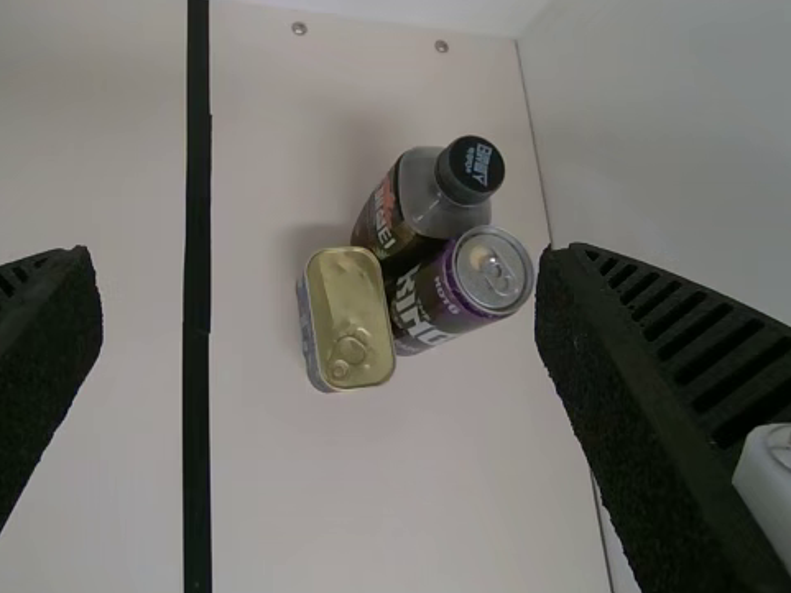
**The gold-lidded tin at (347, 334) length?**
About 98 millimeters

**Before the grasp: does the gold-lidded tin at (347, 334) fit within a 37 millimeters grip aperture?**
No

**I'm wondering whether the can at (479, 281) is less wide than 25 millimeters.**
No

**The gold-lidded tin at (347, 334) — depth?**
About 449 millimeters

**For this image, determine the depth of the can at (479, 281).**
About 377 millimeters

